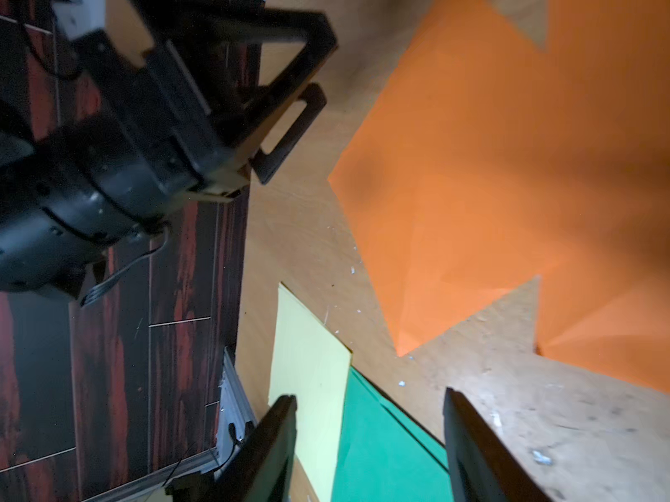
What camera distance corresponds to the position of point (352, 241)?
0.930ft

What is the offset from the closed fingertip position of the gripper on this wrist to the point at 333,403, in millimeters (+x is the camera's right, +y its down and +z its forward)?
(-10, 106, 217)

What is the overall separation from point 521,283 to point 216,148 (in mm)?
168

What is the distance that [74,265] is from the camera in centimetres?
17.5

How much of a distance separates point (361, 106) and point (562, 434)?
273 millimetres

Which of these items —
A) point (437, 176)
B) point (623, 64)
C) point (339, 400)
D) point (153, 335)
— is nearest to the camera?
point (623, 64)

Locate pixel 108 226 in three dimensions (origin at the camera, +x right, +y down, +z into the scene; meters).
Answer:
(-0.117, -0.012, 0.160)

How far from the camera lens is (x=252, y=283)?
55.6 cm

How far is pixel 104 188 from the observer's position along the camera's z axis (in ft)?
0.487

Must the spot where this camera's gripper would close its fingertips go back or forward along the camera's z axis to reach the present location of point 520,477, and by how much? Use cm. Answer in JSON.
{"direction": "back", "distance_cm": 3.7}

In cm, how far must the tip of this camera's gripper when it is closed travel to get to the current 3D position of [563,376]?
11.3

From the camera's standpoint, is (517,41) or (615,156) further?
(517,41)

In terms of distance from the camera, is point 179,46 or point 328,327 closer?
point 179,46

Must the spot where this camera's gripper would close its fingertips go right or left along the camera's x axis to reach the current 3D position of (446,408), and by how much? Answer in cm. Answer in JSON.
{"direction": "right", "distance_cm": 2.7}

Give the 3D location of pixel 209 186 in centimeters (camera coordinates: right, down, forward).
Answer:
(-6.4, -3.1, 15.4)

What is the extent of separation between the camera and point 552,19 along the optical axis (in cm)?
13.6

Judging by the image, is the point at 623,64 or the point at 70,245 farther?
the point at 70,245

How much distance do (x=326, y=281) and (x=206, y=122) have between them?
0.734ft

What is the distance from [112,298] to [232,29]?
622 millimetres

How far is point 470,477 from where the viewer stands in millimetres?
70

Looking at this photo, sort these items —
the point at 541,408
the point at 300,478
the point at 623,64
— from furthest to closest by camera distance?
the point at 300,478 → the point at 541,408 → the point at 623,64

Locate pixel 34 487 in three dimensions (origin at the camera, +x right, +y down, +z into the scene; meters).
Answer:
(-0.585, 0.432, 0.618)

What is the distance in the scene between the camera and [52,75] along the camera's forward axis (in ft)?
1.529

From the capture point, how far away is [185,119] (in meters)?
0.125

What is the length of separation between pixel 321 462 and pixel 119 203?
325 millimetres

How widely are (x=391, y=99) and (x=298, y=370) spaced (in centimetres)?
32.7

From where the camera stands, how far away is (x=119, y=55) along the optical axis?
125mm
